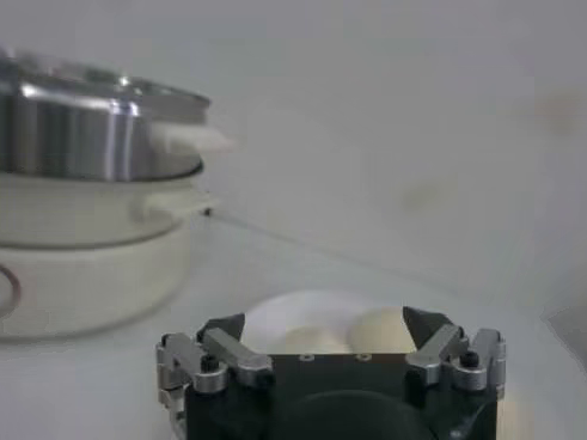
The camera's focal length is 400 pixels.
which nearer the spot at (x=506, y=299) or the spot at (x=57, y=28) = the spot at (x=506, y=299)
which nearer the spot at (x=477, y=294) or the spot at (x=44, y=55) = the spot at (x=477, y=294)
camera-to-spot at (x=475, y=132) distance = 59.0 cm
the spot at (x=474, y=282) camera distance = 62.7 cm
true distance the spot at (x=57, y=28) to the spot at (x=506, y=299) = 90.4 cm
